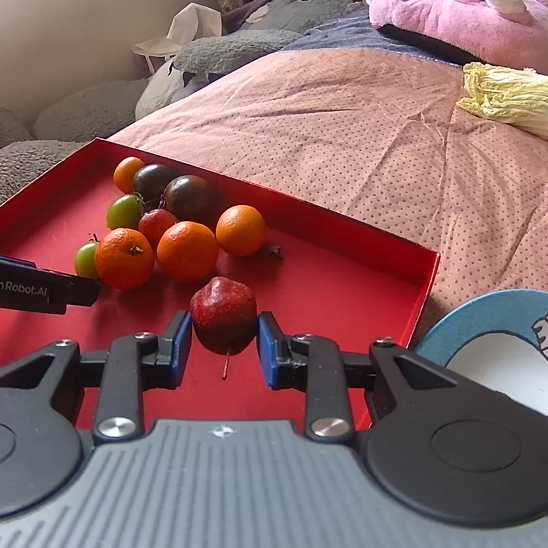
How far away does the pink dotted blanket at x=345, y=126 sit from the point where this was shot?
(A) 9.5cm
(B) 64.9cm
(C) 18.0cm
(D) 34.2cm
(D) 34.2cm
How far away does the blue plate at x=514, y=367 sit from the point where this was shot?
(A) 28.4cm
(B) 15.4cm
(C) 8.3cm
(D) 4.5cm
(B) 15.4cm
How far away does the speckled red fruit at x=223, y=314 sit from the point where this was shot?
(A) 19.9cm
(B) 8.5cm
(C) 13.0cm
(C) 13.0cm
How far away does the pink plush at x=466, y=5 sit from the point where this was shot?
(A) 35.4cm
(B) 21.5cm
(A) 35.4cm
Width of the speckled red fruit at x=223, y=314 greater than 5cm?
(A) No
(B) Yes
(A) No
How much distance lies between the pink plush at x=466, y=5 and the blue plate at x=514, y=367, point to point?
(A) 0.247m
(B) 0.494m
(B) 0.494m
